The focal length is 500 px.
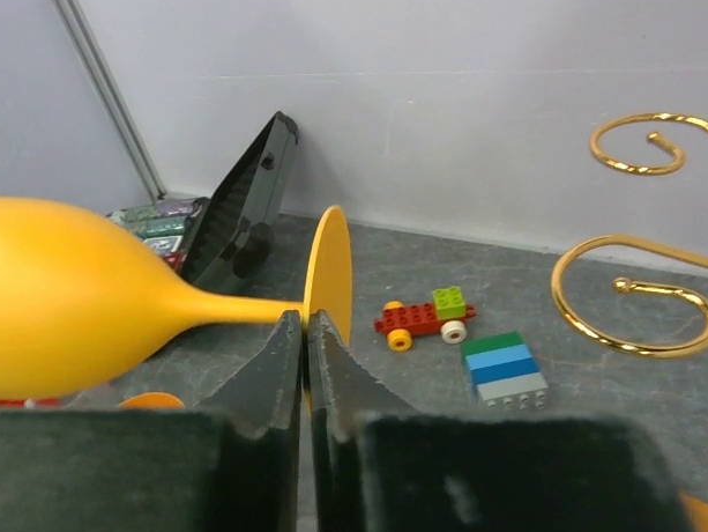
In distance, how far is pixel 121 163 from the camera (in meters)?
0.988

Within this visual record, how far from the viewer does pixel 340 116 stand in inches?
29.34

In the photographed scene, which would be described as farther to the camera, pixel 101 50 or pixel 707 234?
pixel 101 50

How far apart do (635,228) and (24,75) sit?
3.137ft

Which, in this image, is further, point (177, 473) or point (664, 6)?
point (664, 6)

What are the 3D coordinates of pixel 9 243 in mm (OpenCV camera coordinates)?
(-117, -8, 159)

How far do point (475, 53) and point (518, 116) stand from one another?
92mm

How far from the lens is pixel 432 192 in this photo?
2.477 ft

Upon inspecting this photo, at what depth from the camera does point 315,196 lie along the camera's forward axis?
0.863 m

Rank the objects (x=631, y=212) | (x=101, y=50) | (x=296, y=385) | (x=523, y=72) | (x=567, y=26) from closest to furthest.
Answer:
(x=296, y=385), (x=567, y=26), (x=523, y=72), (x=631, y=212), (x=101, y=50)

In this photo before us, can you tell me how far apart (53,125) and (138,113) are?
0.158 metres

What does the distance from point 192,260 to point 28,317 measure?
597 mm

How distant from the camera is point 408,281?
2.289 feet

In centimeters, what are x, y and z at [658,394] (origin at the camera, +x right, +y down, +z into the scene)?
(29.8, 12.6, 51.5)

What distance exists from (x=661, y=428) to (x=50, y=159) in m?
0.975

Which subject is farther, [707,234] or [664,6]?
[707,234]

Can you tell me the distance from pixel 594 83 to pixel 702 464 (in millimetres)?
390

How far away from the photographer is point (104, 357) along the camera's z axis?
0.542 feet

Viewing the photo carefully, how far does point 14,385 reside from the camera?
0.532 feet

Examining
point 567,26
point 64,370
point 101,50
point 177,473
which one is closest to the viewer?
point 177,473

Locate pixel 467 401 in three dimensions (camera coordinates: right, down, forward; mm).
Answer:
(119, 144, 541)

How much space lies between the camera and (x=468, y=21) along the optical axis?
58.5cm

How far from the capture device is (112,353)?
16.6cm
